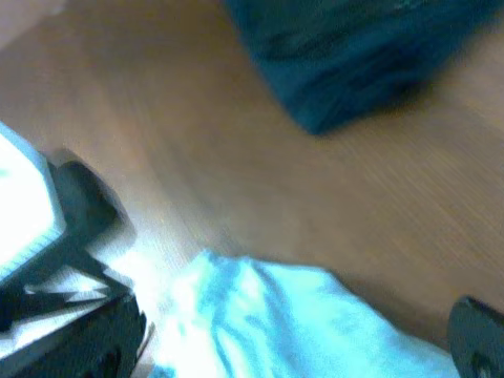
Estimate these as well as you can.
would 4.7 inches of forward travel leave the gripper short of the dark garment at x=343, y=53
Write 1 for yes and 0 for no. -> 1
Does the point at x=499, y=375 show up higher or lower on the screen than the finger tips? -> lower
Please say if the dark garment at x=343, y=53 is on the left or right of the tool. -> right
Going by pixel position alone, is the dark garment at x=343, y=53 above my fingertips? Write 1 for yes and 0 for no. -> 1
